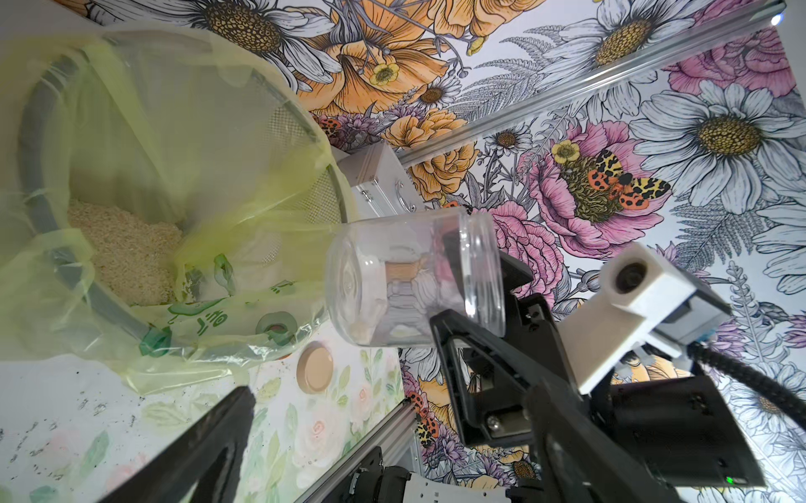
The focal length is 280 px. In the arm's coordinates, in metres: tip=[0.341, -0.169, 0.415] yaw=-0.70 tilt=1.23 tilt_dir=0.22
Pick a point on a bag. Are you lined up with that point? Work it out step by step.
Bag: pixel (127, 257)
Going straight down, the gripper lands at: (177, 386)
Gap right in the picture: about 0.016 m (measured in the arm's xy plane; from this camera angle, the point appears left of the landing spot)
Gap up in the picture: about 0.117 m
Picture right, in the arm's axes = (cos(yaw), sin(yaw)) = (cos(-0.70), sin(-0.70)) = (0.765, -0.644)
Picture up, in the arm's axes = (-sin(yaw), cos(yaw)) = (0.644, 0.765)
Move = gap right * picture right + gap up * picture up = 0.016 * (0.765, -0.644) + 0.117 * (0.644, 0.765) = (0.088, 0.079) m
Goal = tip + move = (0.341, -0.169) + (0.088, 0.079) = (0.429, -0.090) m
Length of the move = sqrt(0.088^2 + 0.079^2) = 0.118 m
Lined up (within 0.02 m)? 0.118 >= 0.02, so no
